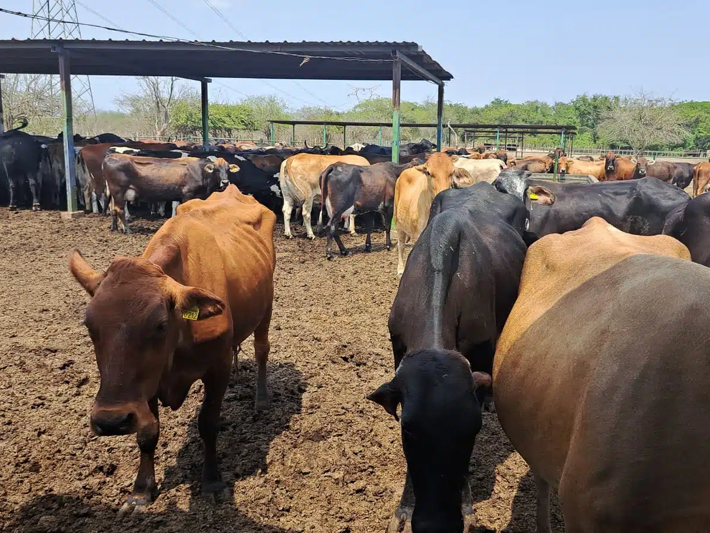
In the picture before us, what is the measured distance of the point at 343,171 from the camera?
1233 cm

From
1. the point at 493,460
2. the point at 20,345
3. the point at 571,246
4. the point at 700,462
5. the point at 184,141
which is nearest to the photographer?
the point at 700,462

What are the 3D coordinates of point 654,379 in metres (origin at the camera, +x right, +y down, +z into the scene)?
(0.97, 0.36, 1.78)

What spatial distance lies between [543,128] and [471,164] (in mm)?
8261

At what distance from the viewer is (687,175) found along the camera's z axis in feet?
75.0

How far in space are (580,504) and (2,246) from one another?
11677 mm

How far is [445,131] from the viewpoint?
52827 mm

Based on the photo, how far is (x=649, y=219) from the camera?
7585 mm

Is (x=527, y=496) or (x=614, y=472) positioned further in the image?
(x=527, y=496)

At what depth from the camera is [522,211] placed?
17.1ft

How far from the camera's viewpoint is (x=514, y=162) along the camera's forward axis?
20249 mm

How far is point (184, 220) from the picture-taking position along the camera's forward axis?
163 inches

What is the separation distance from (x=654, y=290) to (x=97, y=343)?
8.49ft

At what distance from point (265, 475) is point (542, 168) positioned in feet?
67.1

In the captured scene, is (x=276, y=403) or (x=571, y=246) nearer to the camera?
(x=571, y=246)

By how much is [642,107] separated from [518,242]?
57.3 m

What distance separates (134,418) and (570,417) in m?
2.05

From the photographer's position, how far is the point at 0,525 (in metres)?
3.41

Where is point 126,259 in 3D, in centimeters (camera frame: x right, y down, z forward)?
(-121, -4, 312)

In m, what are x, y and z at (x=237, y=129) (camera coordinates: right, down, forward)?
(-10.20, -11.91, 50.72)

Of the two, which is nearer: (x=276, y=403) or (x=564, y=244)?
(x=564, y=244)

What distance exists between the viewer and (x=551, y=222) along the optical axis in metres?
7.87

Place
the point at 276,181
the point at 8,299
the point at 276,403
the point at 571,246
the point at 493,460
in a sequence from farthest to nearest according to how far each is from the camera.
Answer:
1. the point at 276,181
2. the point at 8,299
3. the point at 276,403
4. the point at 493,460
5. the point at 571,246
